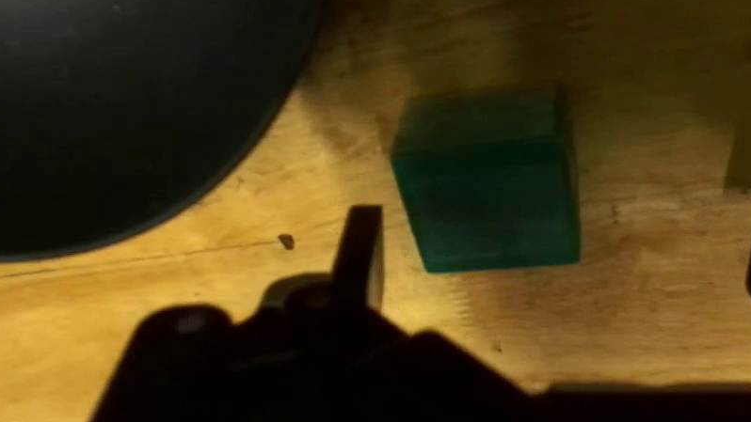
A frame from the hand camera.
The real width of the green block is roughly 41 mm.
The distance from the camera to the green block is 152 mm.
